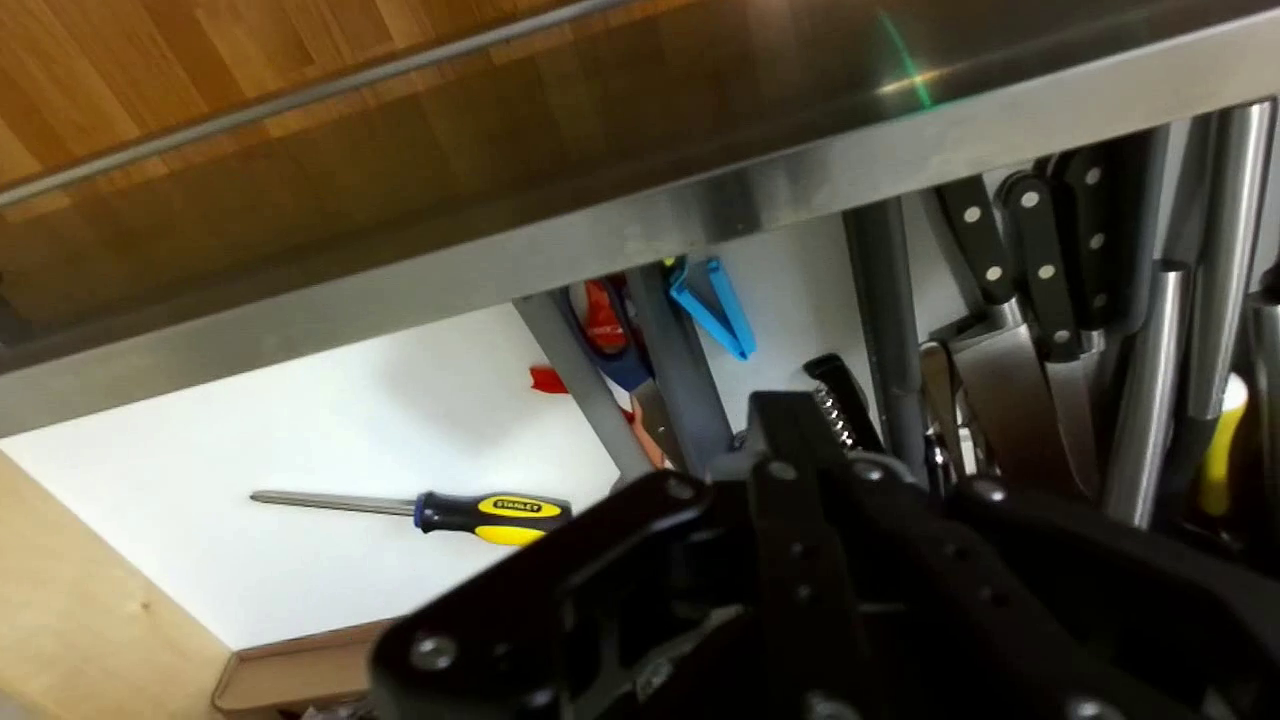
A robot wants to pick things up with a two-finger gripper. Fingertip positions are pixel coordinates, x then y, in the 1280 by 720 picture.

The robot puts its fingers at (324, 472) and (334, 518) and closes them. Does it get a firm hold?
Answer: No

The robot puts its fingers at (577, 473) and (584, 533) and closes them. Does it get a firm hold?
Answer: No

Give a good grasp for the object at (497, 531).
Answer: [[433, 541], [455, 471]]

